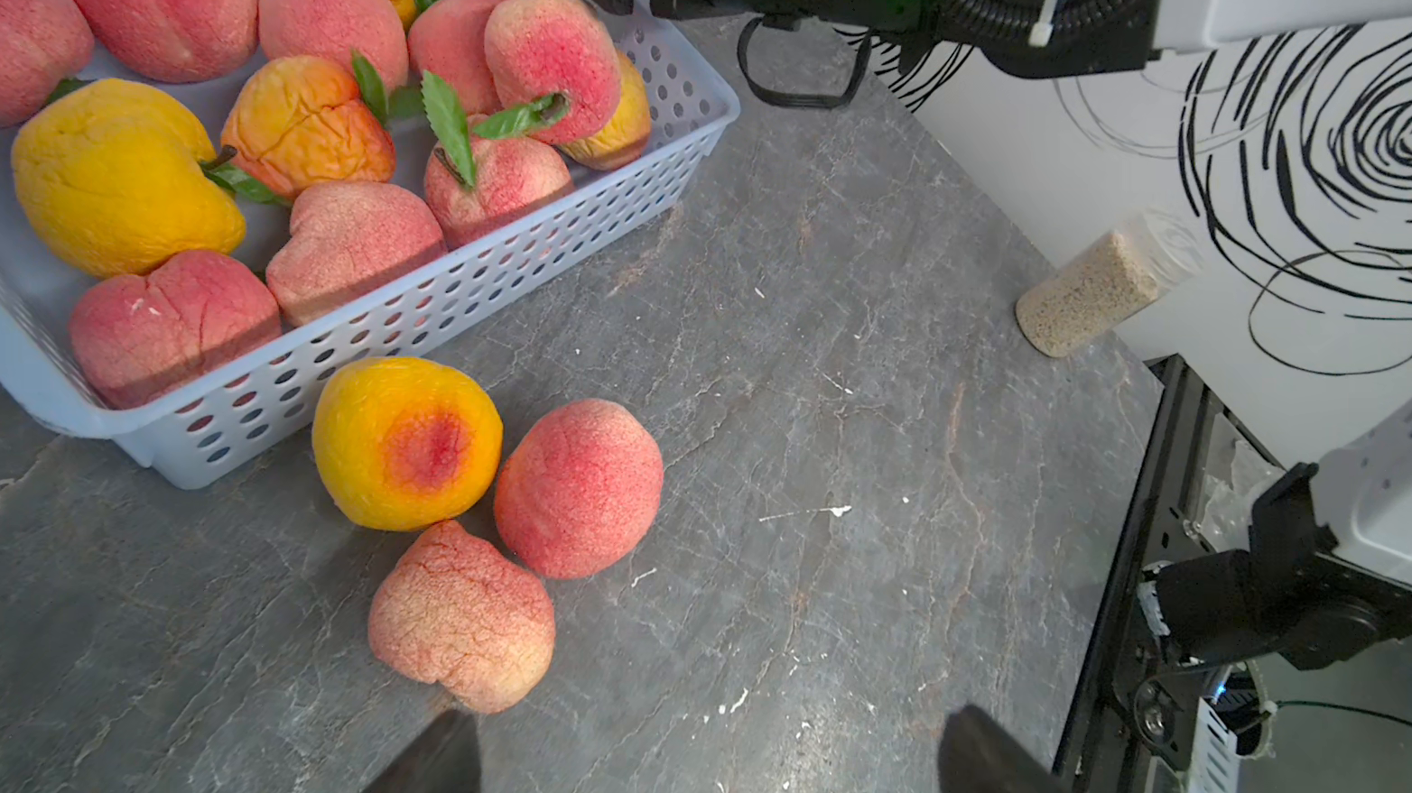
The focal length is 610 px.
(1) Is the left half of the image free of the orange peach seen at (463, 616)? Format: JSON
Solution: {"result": "no"}
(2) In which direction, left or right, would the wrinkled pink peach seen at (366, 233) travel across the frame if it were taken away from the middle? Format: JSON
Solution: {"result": "left"}
